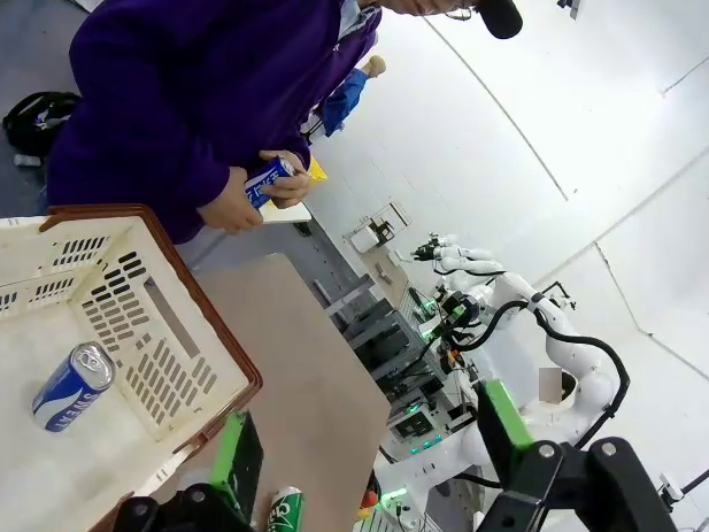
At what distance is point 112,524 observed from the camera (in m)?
0.190

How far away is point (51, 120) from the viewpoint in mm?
1215

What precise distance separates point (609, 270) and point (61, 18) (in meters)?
4.671

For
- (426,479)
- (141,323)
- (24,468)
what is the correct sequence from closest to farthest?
(24,468)
(141,323)
(426,479)

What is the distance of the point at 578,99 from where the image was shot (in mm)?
3209

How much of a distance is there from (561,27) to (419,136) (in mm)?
1734

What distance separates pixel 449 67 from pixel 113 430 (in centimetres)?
371.7

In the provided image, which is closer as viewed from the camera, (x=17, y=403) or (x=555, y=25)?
(x=17, y=403)

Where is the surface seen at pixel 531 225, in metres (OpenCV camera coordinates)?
(1.629, -0.377, 3.603)

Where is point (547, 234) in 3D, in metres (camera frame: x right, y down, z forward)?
(1.794, -0.297, 3.597)

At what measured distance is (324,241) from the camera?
12.116 ft

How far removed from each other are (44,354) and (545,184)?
151.18 inches

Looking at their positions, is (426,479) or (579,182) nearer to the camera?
(426,479)

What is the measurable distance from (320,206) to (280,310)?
2.960 metres

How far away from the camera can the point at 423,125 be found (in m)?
3.541

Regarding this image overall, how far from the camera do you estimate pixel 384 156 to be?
11.994 ft

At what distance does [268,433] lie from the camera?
2.155 ft

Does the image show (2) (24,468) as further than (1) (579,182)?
No

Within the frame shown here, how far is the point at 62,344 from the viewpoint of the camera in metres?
0.415

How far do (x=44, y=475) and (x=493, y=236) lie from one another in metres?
3.764

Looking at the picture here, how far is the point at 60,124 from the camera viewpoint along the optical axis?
4.130 ft

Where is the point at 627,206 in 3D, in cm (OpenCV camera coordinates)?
(260.6, -58.6, 336.6)

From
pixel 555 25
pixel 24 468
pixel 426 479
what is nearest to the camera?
pixel 24 468
